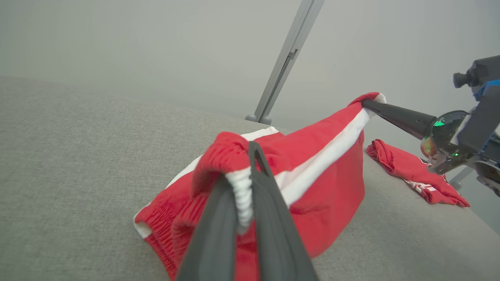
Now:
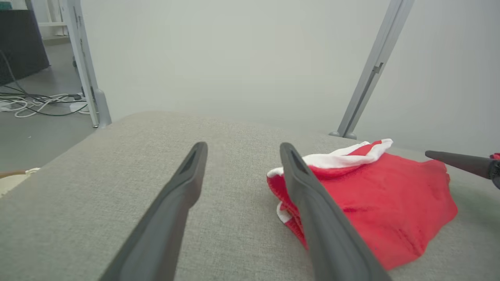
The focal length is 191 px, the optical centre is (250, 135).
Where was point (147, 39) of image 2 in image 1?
out of view
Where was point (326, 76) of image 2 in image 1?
[245, 56]
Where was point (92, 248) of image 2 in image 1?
out of view
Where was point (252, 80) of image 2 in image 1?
[160, 48]
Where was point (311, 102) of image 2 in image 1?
[230, 83]
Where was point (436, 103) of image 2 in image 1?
[339, 93]
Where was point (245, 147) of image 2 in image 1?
[122, 132]
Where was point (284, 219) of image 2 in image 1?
[144, 233]
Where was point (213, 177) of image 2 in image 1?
[50, 178]
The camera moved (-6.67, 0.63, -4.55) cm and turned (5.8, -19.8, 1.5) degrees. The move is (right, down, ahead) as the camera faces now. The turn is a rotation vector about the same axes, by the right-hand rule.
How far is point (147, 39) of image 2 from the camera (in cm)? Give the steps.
Same point in image 1: out of view, so can't triangulate
Depth: about 64.6 cm
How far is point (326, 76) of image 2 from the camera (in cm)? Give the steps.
Same point in image 1: (245, 56)
Lens distortion: small
Corrected for the turn = (245, 56) rotated by (-5.8, 19.8, -1.5) degrees = (310, 74)
Shift in x = 310 - 326 = -16 px
Pixels from centre = 310 - 250 = 60 px
Depth = (focal length * move right - pixels from centre * move ahead) / shift = (191 * (-6.67) - 60 * (-4.55)) / (-16) = (-1273.97 - (-273)) / (-16) = -1000.97 / (-16) = 62.6 cm
